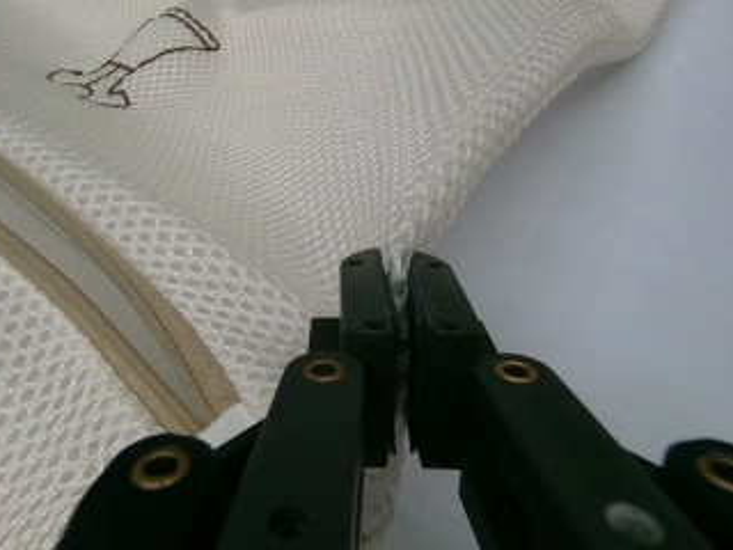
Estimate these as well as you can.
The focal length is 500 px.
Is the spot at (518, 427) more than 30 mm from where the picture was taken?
Yes.
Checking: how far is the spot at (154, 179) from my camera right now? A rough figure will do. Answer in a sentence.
The spot at (154, 179) sits 161 mm from the camera.
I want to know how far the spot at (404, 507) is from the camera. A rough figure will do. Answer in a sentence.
The scene depth at the spot at (404, 507) is 127 mm.
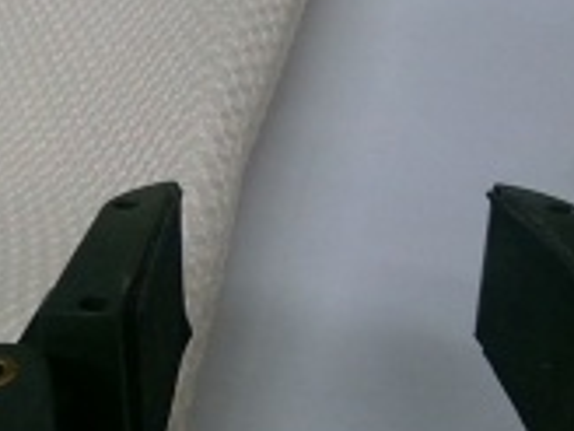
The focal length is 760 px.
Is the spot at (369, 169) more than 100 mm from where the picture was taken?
Yes.
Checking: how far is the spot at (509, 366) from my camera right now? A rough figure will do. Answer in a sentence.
The spot at (509, 366) sits 93 mm from the camera.
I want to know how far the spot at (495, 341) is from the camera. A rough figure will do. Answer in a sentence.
The scene depth at the spot at (495, 341) is 97 mm.
